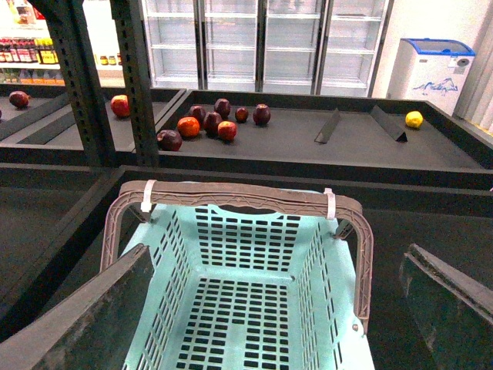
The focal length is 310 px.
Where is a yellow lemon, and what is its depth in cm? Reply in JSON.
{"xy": [413, 119], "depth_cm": 133.2}
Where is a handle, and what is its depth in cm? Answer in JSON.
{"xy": [288, 202], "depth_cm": 32.5}
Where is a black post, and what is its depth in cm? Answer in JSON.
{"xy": [64, 15], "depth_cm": 67.8}
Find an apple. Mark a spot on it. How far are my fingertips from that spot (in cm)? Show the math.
Where the fingertips would meet: at (273, 253), depth ~ 10.2 cm
Apple: at (226, 129), depth ~ 117.8 cm
Ahead = object depth - fingertip depth = 117.8 - 10.2 = 107.6 cm
Right of the fingertips ~ -8.3 cm
Down from the fingertips ~ -24.7 cm
Total distance = sqrt(ahead**2 + right**2 + down**2) = sqrt(107.6**2 + (-8.3)**2 + (-24.7)**2) = 110.7 cm
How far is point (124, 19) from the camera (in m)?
0.66
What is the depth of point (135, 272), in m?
0.09
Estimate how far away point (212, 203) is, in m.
0.34
